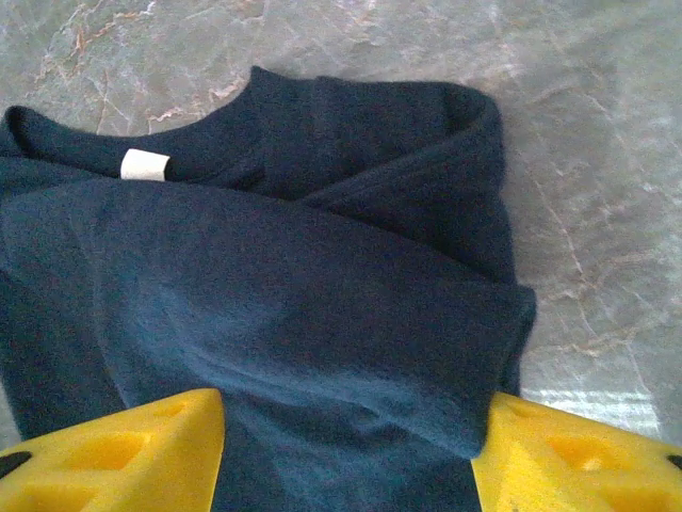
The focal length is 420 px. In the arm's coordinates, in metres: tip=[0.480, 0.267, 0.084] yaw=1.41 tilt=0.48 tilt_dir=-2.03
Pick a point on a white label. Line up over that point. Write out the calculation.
White label: pixel (144, 165)
Going straight down, the gripper lands at: (353, 400)
Error right in the picture ≈ -0.116 m
Error up in the picture ≈ 0.043 m
Picture right, in the arm's axes = (cos(yaw), sin(yaw)) = (cos(1.41), sin(1.41)) = (0.160, 0.987)
Picture up, in the arm's axes = (-sin(yaw), cos(yaw)) = (-0.987, 0.160)
Move = error right × picture right + error up × picture up = -0.116 × (0.160, 0.987) + 0.043 × (-0.987, 0.160) = (-0.061, -0.108) m
Target = tip + move = (0.480, 0.267) + (-0.061, -0.108) = (0.419, 0.159) m
Length of the move = √((-0.061)² + (-0.108)²) = 0.124 m
Lined up before moving (within 0.02 m)? 0.124 ≥ 0.02, so no
